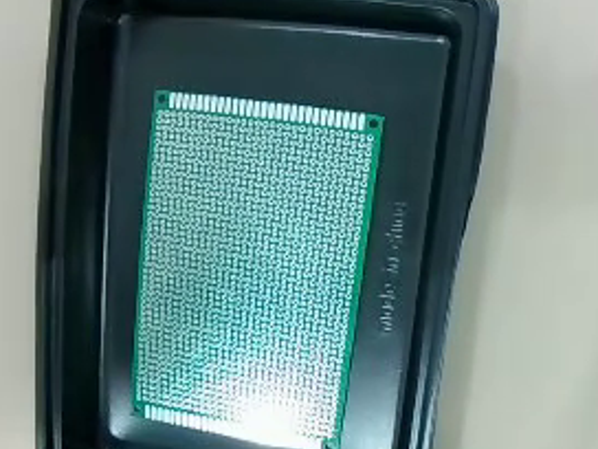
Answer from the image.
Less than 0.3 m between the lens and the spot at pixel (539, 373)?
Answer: yes
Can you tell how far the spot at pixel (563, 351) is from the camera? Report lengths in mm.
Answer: 250 mm
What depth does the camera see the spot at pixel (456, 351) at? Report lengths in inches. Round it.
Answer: 10 in
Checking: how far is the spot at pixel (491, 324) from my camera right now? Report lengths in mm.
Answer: 255 mm
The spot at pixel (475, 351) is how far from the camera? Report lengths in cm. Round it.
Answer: 26 cm
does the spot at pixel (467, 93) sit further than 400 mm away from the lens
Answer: no
